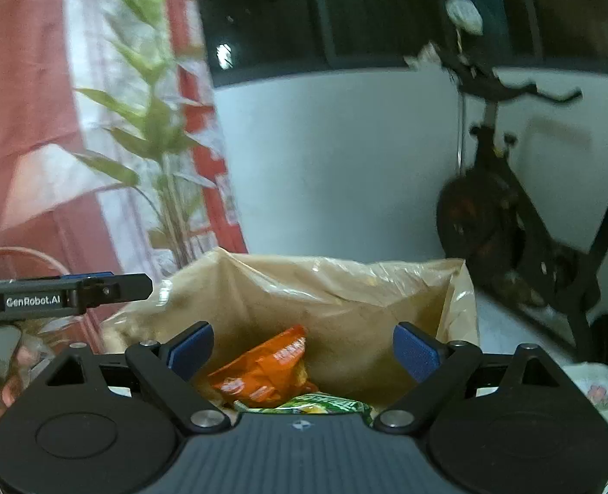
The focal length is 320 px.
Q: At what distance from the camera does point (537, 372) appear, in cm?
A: 6.7 centimeters
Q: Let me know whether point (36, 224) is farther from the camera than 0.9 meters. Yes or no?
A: No
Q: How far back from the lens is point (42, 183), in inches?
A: 17.5 inches
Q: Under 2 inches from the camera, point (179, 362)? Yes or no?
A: No
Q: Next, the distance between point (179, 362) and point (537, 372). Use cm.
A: 11.0 centimeters
